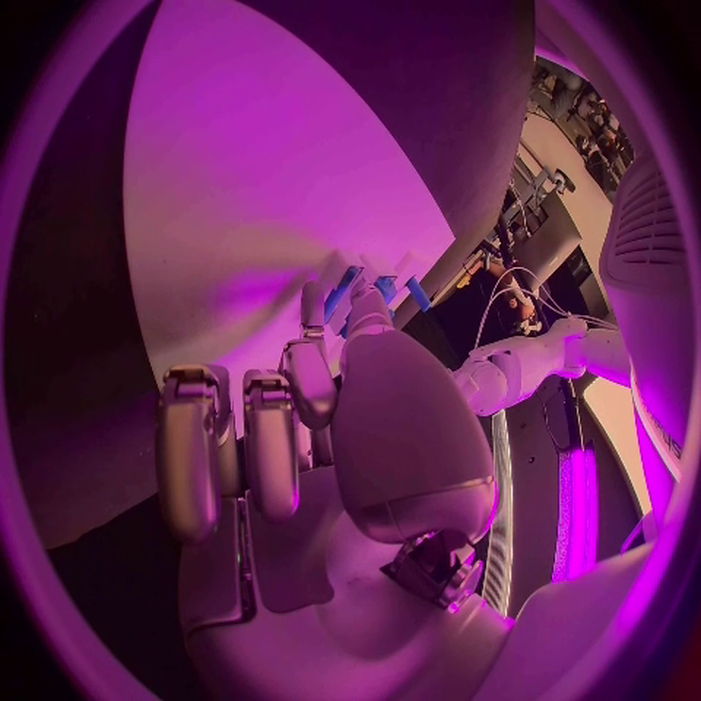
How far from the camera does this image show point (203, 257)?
0.207ft

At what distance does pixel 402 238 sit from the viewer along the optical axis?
16.6cm

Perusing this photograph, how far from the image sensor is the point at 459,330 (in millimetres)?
2475

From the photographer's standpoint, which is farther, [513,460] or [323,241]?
[513,460]

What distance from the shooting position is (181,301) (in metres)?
0.068

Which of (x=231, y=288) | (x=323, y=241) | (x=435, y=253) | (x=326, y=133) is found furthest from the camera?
(x=435, y=253)

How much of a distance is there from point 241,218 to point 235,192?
0.010 m

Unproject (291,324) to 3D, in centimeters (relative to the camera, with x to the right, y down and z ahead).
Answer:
(-4.3, -1.6, 15.4)

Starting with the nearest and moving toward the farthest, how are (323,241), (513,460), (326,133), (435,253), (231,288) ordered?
(326,133), (231,288), (323,241), (435,253), (513,460)

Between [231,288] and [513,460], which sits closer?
[231,288]

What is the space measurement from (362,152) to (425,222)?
12.3cm

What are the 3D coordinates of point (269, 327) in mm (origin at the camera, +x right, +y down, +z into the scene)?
(-54, -13, 135)

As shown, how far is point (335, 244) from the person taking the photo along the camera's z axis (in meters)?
0.115

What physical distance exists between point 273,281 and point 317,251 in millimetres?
29

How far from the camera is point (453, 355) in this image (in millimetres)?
2453

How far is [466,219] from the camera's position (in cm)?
25.7

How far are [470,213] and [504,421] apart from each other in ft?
9.706

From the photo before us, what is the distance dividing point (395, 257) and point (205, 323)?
171 millimetres

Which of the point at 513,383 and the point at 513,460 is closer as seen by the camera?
the point at 513,383

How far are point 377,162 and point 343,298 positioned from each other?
3.24 inches

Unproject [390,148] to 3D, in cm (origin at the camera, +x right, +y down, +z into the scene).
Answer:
(2.4, -8.4, 8.0)

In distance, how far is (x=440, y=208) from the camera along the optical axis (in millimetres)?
167

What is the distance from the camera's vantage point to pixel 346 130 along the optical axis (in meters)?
0.061
